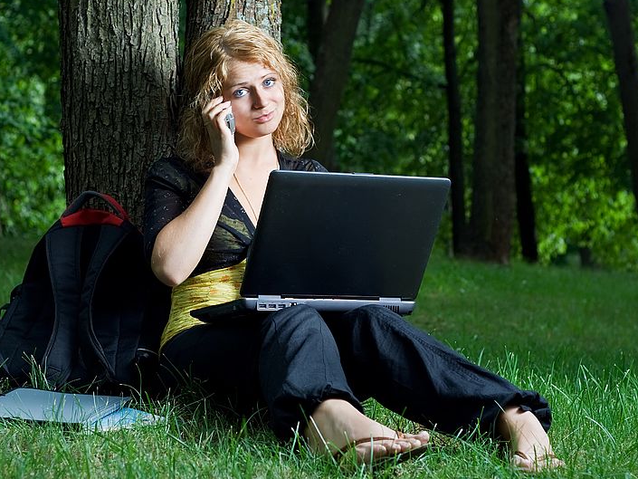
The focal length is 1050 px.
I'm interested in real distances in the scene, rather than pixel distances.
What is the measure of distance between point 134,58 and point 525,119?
55.0 feet

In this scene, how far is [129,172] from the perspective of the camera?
4.67 meters

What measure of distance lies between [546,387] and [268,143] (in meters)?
1.56

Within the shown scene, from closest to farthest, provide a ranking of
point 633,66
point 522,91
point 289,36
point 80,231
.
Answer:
point 80,231 → point 633,66 → point 289,36 → point 522,91

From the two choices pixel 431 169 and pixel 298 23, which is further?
pixel 431 169

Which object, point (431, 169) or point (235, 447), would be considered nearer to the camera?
point (235, 447)

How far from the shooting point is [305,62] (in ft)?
49.4

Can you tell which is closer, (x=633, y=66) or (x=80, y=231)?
(x=80, y=231)

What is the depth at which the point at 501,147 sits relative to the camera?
14.1 m

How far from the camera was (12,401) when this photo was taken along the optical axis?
3.60m

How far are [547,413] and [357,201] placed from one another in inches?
36.0

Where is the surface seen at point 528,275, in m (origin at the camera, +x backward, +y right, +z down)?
(-13.22, 2.64, 0.46)

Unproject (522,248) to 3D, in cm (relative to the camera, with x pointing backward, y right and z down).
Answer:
(-2160, 420, 19)

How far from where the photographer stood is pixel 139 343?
13.1ft

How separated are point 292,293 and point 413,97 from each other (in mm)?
18095

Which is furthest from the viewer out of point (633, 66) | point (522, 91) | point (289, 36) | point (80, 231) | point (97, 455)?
point (522, 91)

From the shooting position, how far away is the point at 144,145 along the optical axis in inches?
183

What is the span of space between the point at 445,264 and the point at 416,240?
9616mm

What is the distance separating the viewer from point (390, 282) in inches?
143

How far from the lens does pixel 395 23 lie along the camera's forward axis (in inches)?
776

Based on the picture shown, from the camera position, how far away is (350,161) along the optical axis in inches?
763

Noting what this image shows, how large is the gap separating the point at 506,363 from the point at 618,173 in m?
15.1

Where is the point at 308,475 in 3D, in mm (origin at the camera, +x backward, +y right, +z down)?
(-3069, -32, 689)
